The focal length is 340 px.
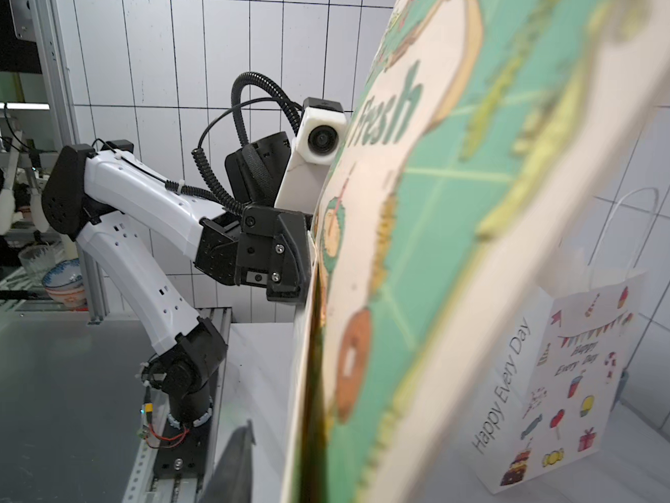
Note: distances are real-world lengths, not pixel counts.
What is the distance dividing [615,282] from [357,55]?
0.509 m

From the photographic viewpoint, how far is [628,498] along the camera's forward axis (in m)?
0.517

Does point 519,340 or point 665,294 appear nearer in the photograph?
point 519,340

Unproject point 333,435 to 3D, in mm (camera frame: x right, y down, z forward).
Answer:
(-1, 34, 69)

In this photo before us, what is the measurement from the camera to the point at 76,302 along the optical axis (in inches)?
27.29

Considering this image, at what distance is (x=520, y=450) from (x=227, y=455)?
1.676ft

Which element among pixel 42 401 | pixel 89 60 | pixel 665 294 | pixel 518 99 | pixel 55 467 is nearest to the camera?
pixel 518 99

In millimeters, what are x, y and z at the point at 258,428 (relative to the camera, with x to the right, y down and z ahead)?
(-121, 254, 513)

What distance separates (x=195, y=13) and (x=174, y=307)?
0.467 metres

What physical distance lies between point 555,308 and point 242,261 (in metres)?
0.338

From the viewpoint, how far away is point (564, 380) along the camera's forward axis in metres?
0.480

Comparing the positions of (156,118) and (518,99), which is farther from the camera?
(156,118)

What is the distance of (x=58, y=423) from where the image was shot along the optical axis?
0.459 metres

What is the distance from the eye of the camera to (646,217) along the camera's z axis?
681 millimetres

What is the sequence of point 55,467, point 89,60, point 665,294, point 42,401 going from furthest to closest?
point 665,294
point 89,60
point 42,401
point 55,467

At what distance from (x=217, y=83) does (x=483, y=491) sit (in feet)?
2.366

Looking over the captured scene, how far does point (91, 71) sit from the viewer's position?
0.542m

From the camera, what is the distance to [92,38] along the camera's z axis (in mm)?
527

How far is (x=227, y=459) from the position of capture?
7.5cm

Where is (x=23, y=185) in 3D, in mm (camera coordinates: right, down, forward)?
(-743, -148, 705)

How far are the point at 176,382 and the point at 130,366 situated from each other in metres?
0.208

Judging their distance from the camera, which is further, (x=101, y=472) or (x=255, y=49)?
(x=255, y=49)

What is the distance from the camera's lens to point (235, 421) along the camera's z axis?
1.700ft
